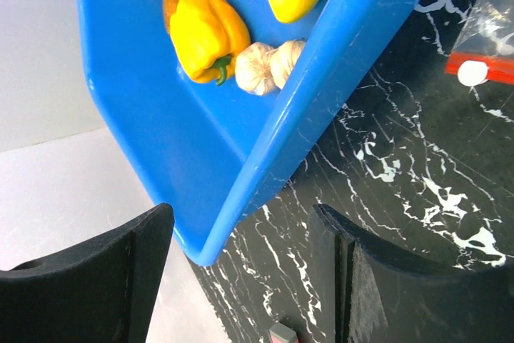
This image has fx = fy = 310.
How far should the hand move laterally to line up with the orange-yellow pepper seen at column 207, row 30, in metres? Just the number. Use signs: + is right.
-0.035
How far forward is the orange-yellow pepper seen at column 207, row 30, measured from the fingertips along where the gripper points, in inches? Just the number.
8.3
